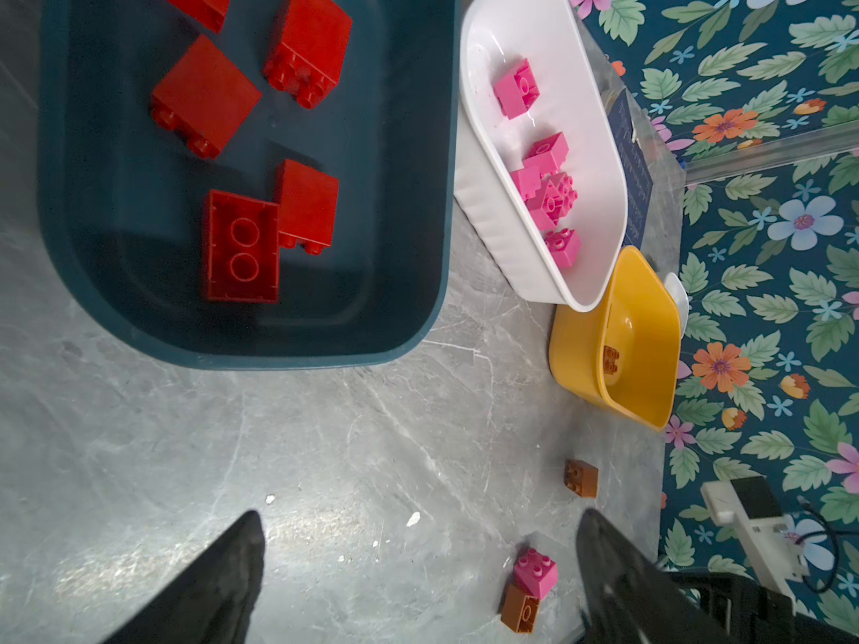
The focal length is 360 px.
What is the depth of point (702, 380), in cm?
70.3
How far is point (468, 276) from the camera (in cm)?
31.5
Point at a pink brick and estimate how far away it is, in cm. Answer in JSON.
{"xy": [536, 573], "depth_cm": 35.1}
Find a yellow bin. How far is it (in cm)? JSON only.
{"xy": [633, 327], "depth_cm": 53.3}
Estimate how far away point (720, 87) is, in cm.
54.2
